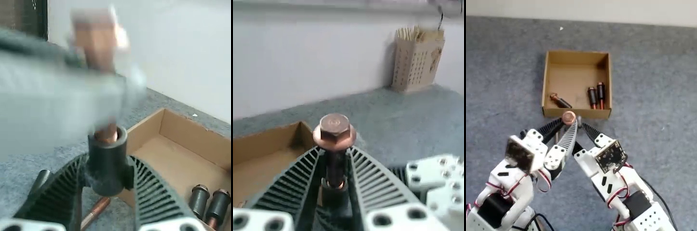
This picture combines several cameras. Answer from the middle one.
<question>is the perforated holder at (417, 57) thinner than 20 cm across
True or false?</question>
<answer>True.</answer>
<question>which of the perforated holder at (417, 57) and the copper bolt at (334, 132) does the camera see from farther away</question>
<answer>Seen from the camera, of the perforated holder at (417, 57) and the copper bolt at (334, 132) the further one is the perforated holder.</answer>
